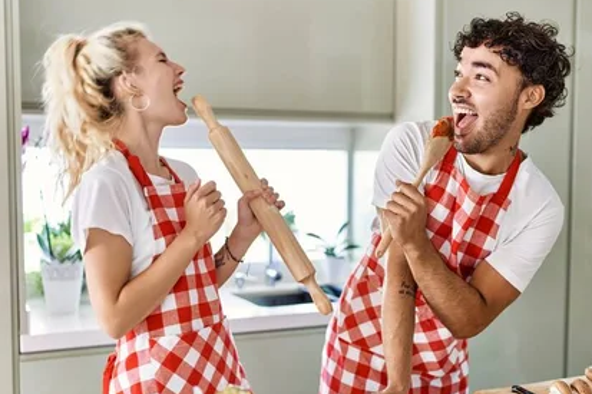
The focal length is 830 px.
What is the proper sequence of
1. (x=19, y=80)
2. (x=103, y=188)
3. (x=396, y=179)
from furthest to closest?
(x=19, y=80), (x=396, y=179), (x=103, y=188)

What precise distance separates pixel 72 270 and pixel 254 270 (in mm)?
826

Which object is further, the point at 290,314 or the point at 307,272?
the point at 290,314

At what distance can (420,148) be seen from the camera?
2020mm

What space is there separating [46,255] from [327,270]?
44.4 inches

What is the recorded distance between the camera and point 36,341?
2.38m

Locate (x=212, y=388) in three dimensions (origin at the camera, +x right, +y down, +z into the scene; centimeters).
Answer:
(-17, 40, 173)

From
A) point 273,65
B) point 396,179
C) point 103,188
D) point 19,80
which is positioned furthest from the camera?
point 273,65

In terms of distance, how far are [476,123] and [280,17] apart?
3.51ft

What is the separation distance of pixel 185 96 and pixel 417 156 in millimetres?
970

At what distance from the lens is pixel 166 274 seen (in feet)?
5.48

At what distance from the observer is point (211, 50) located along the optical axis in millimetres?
2723

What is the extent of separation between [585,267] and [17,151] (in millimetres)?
2034

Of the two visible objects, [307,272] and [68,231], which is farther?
[68,231]

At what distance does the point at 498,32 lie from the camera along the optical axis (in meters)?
1.94

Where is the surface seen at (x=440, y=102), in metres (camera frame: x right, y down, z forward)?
(0.49, -0.32, 2.81)

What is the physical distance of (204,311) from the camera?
179 centimetres

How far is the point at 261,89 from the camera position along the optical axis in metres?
2.79

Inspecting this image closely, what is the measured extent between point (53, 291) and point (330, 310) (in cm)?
137

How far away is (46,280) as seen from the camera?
2747 millimetres

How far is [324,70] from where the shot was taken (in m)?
2.88

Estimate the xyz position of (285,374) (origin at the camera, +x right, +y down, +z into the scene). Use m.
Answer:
(-0.03, 0.58, 2.69)
